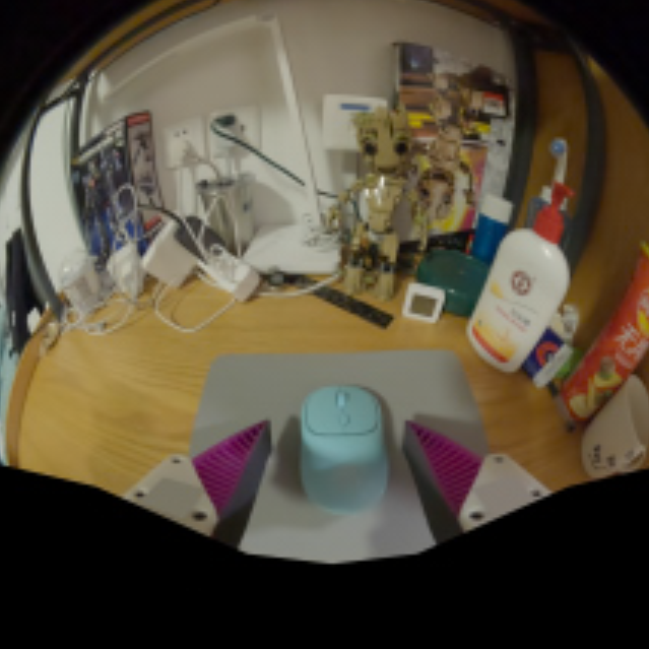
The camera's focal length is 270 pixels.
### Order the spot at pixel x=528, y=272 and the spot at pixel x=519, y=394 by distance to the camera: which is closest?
The spot at pixel x=528, y=272.

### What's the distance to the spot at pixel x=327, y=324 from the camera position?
11.9 in.

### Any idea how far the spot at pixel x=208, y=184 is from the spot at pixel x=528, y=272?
16.5 in.

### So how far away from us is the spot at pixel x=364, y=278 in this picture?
13.2 in.

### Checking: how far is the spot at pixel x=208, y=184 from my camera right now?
13.2 in.

